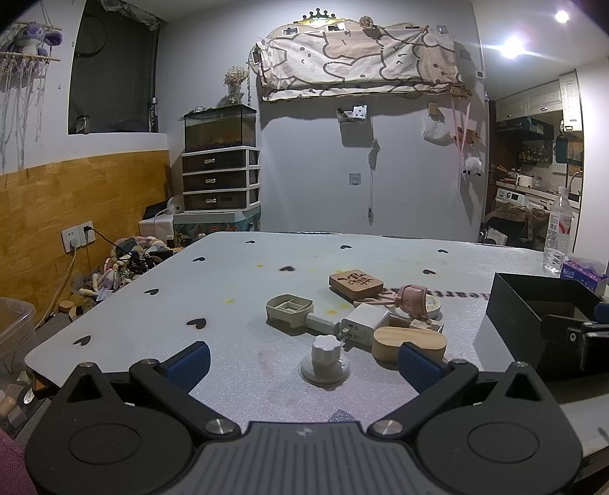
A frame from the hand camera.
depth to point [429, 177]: 46.9 inches
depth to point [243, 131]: 44.0 inches
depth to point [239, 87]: 43.8 inches
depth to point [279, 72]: 42.7 inches
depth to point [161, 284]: 19.6 inches
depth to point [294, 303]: 15.5 inches
